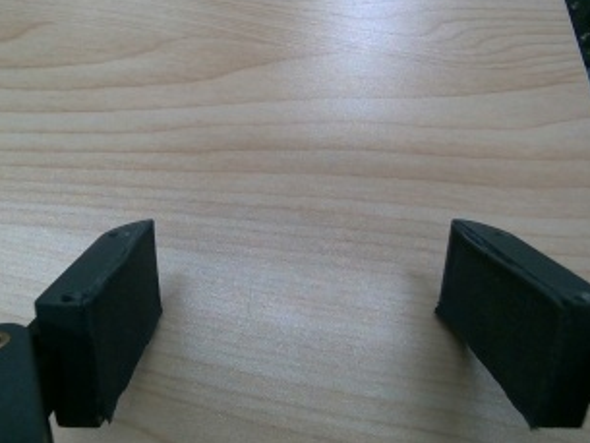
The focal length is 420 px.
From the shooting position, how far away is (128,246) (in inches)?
2.96

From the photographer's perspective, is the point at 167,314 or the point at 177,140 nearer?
the point at 167,314

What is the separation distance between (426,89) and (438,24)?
3.7cm

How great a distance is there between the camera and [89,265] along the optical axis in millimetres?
69

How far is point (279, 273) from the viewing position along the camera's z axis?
0.359ft

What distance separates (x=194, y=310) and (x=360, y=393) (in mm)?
44

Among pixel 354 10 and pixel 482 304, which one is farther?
pixel 354 10

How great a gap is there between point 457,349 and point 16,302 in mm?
110

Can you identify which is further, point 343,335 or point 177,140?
point 177,140

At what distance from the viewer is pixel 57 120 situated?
5.15 inches

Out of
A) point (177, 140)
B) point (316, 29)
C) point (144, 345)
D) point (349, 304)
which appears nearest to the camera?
point (144, 345)

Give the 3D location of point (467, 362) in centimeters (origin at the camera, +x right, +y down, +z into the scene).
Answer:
(4.0, 3.3, 10.1)

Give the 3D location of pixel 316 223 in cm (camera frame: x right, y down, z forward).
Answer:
(0.6, 0.1, 11.8)

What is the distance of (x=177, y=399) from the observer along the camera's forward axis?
3.67 inches

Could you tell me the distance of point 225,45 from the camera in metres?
0.152

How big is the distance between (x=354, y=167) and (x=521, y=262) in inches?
2.47

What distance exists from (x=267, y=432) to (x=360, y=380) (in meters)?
0.024

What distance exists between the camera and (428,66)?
5.97 inches

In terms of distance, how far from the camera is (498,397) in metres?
0.098

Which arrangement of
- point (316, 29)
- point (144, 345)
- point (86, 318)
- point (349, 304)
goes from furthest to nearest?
point (316, 29), point (349, 304), point (144, 345), point (86, 318)

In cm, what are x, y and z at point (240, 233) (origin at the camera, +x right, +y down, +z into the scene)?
(-1.5, 0.3, 11.5)

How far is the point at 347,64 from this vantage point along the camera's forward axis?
15.0 cm

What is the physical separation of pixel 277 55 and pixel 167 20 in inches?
1.83
